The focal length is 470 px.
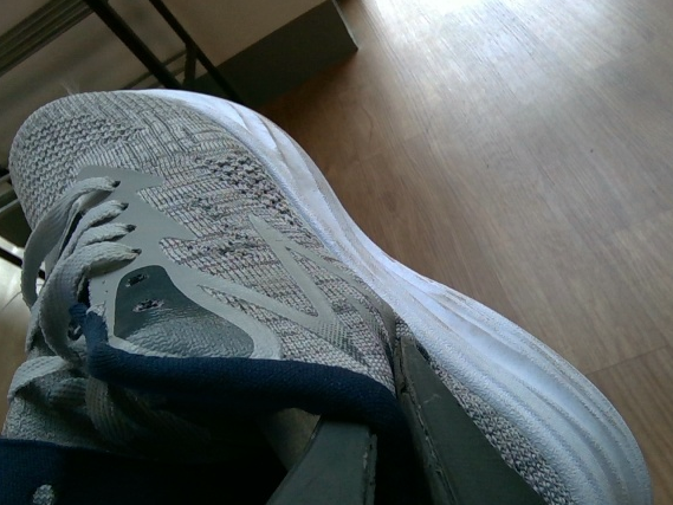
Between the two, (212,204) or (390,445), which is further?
(212,204)

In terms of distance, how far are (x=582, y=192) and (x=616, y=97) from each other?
0.560 ft

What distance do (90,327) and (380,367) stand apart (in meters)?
0.054

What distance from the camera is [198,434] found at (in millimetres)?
98

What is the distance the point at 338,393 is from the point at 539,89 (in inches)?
29.96

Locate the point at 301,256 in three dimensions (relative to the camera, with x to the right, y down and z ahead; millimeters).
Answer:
(-8, 1, 111)

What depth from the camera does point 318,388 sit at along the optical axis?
0.068 meters

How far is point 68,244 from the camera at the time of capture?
128 millimetres

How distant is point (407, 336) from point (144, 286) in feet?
0.184

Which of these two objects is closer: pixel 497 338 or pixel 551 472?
pixel 551 472

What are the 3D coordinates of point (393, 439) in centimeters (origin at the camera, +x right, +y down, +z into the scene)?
(0.9, 2.9, 7.2)

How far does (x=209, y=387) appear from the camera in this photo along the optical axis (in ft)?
0.229

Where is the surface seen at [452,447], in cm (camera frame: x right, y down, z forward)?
(1.6, 2.8, 6.6)

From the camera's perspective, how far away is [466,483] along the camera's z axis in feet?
0.199

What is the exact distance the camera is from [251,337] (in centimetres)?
7.9

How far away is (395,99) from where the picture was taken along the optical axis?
2.780 feet

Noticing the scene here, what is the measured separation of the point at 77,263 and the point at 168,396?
49 mm

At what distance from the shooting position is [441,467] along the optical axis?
0.063 m

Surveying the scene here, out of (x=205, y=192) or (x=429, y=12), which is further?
(x=429, y=12)

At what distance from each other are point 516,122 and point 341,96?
0.376 m

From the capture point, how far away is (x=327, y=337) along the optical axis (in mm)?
81

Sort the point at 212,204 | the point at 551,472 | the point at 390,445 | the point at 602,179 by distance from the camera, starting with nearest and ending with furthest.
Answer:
the point at 390,445 < the point at 551,472 < the point at 212,204 < the point at 602,179

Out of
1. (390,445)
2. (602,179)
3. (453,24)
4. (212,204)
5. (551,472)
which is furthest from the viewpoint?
(453,24)
